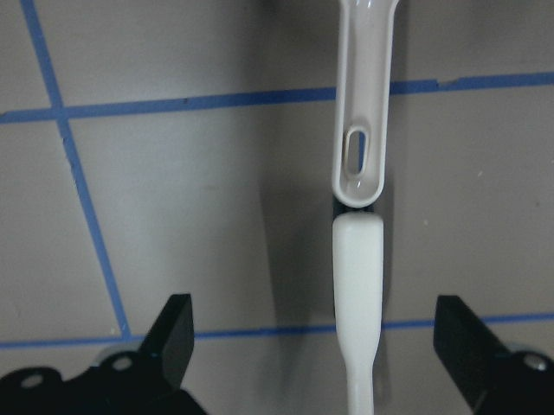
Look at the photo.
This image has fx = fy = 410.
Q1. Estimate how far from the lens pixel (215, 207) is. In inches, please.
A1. 13.9 in

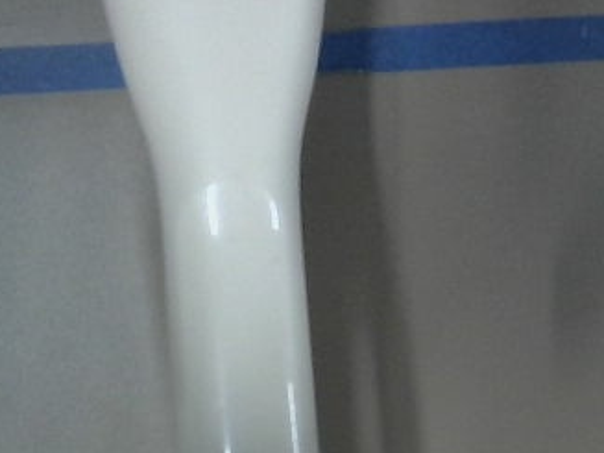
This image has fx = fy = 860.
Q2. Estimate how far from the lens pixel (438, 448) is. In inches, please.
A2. 8.6 in

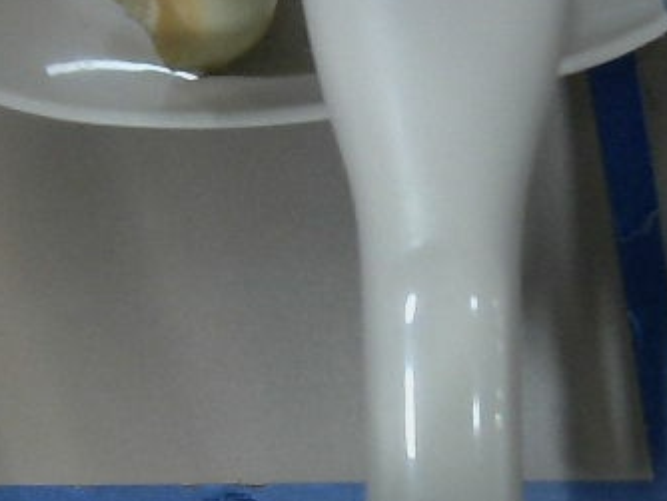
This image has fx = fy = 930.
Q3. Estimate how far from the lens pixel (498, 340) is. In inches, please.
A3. 5.1 in

